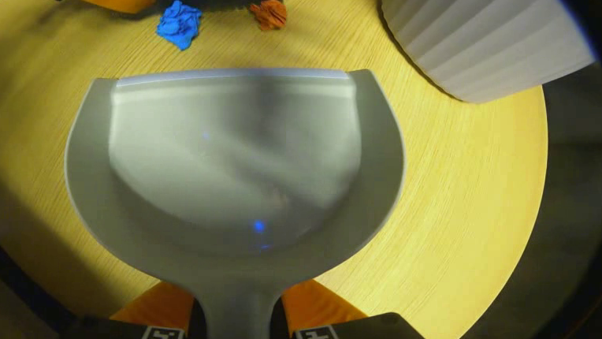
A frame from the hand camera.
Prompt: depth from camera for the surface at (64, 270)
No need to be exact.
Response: 13 centimeters

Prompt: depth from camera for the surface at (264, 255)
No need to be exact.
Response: 14 centimeters

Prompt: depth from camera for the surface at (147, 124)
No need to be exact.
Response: 15 centimeters

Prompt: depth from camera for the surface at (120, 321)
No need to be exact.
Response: 6 centimeters

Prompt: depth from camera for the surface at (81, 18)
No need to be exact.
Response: 15 centimeters

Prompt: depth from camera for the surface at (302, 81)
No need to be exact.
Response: 17 centimeters

